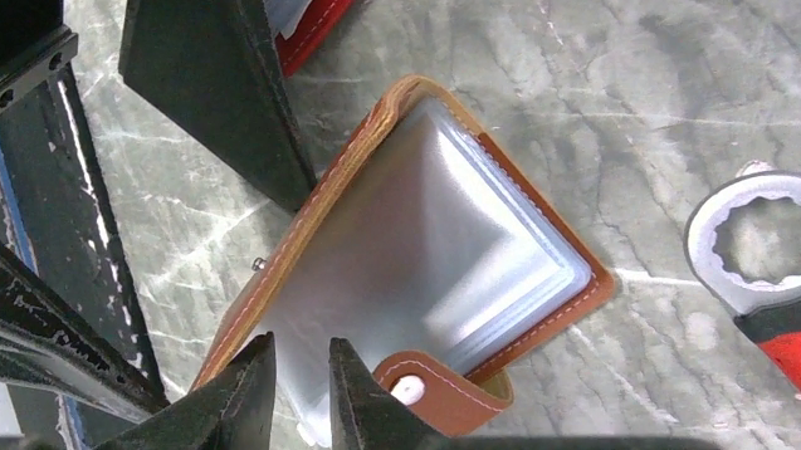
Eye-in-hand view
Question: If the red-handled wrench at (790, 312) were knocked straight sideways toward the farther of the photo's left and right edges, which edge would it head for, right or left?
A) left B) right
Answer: A

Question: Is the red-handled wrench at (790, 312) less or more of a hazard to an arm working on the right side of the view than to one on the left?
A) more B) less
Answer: A

